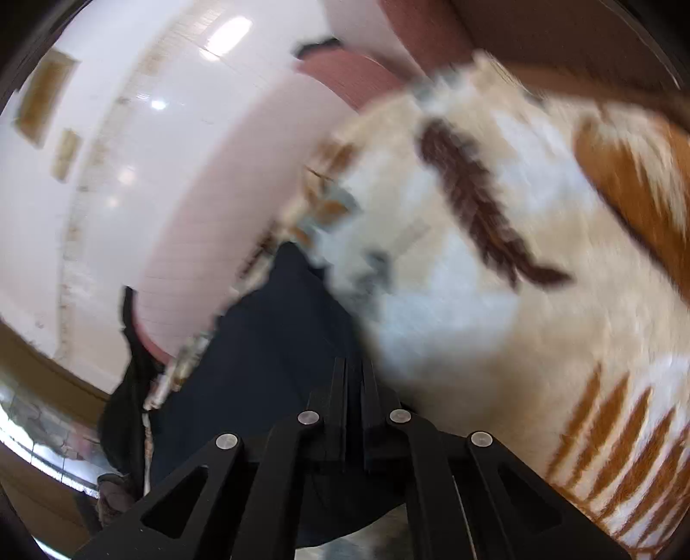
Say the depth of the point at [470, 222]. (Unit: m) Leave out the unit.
0.153
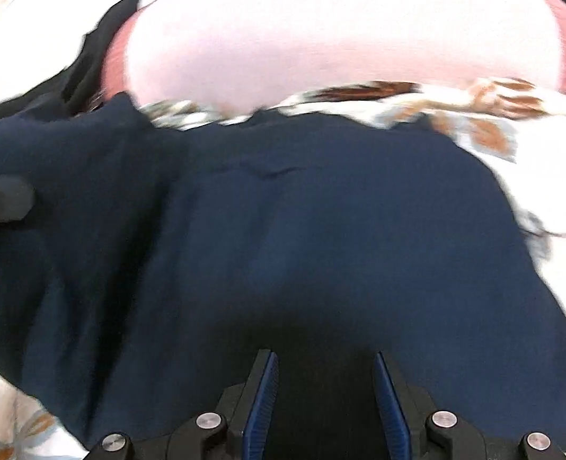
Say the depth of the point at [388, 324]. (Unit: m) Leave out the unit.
0.133
